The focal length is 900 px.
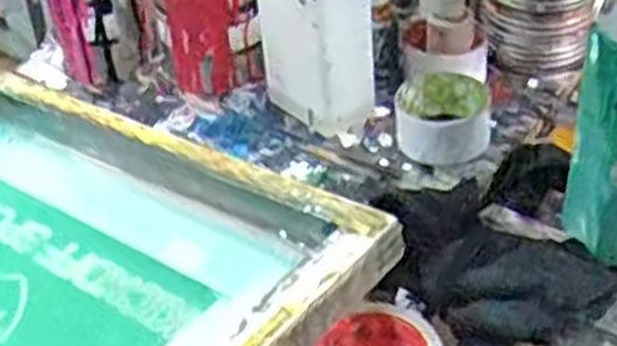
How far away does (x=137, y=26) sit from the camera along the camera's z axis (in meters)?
0.952

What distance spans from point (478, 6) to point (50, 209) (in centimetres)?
44.0

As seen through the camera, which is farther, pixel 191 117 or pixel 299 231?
pixel 191 117

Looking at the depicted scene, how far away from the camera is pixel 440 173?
2.542 feet

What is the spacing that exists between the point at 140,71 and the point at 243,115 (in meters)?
0.154

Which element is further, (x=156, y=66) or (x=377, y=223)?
(x=156, y=66)

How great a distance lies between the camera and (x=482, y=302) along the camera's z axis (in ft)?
2.201

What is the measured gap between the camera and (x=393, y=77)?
0.876 m

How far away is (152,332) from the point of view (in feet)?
2.065

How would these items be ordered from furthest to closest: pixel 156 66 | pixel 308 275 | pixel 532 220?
pixel 156 66
pixel 532 220
pixel 308 275

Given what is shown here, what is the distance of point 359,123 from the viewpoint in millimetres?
838

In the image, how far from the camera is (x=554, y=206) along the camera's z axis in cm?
75.2

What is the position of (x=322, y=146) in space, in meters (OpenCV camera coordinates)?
(0.013, -0.024, 0.827)

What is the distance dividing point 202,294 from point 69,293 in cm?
10.3

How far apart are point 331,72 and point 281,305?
0.922ft

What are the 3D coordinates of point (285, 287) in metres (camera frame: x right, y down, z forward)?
(-0.015, 0.075, 0.593)

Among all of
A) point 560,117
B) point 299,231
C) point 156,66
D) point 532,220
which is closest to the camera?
point 299,231

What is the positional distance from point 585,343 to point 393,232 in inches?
6.18

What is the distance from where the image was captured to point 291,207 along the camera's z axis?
0.668m

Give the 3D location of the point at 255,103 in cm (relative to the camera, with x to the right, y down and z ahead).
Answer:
(-5.3, -6.9, 88.8)

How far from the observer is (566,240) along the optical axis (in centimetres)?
70.3

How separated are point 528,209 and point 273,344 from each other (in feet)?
0.963

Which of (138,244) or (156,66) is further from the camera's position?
(156,66)
